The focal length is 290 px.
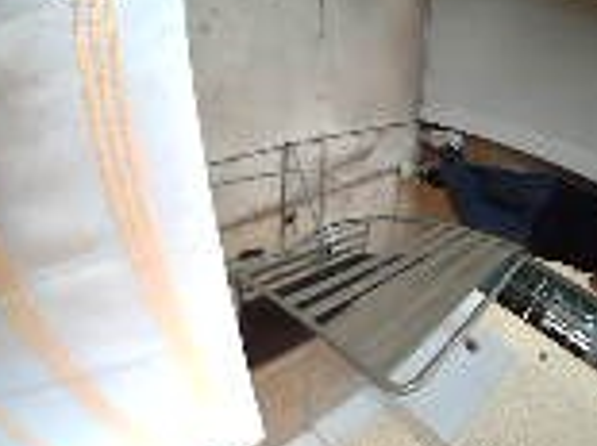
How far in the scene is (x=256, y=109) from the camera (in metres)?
0.892

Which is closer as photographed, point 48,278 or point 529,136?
point 48,278

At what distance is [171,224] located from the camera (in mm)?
122

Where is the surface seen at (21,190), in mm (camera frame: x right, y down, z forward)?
(-101, -12, 78)

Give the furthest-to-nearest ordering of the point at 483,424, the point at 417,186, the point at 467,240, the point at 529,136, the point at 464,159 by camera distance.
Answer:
the point at 483,424 > the point at 417,186 > the point at 464,159 > the point at 529,136 > the point at 467,240

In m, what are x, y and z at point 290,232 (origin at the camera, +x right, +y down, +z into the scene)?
(-0.032, 0.042, 1.205)

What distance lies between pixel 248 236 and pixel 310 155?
389mm

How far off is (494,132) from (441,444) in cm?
271.9

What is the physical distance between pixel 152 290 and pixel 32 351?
71 millimetres

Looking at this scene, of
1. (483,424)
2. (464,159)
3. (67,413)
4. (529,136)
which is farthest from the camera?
(483,424)

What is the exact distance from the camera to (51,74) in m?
0.071

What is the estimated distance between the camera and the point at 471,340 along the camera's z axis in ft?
10.982

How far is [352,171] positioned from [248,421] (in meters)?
1.159

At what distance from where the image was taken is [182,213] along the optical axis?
12.4 cm

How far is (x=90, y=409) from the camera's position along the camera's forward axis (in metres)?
0.131

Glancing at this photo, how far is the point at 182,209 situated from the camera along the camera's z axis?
0.123m

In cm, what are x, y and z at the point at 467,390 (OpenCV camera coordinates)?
(188.0, 182.9, 266.5)

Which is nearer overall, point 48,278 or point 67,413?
point 48,278

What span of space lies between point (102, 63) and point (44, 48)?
22mm

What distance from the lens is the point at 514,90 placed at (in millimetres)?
1010

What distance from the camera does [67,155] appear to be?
0.085 meters

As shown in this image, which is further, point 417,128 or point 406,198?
point 406,198

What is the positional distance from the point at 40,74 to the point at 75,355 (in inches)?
5.10
